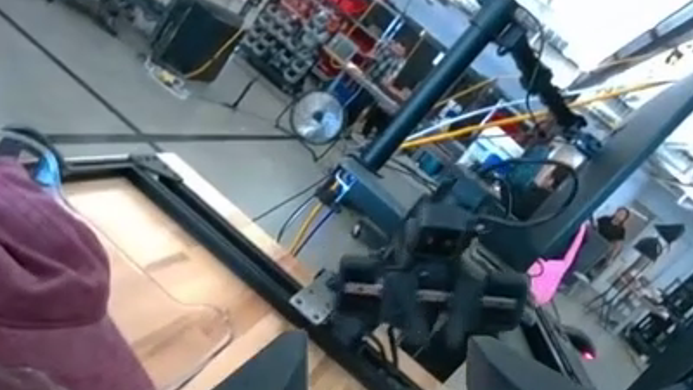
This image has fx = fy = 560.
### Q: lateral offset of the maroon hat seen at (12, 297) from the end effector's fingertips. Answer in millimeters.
215 to the left

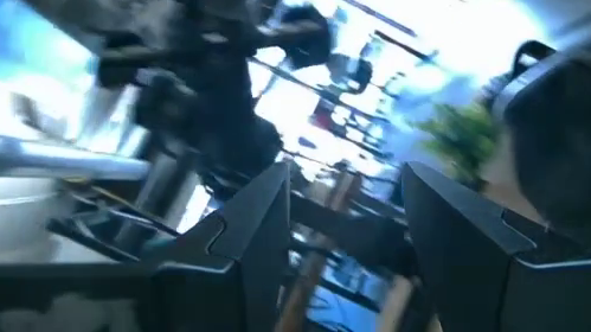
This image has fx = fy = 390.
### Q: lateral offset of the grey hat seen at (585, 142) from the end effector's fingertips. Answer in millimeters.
234 to the right

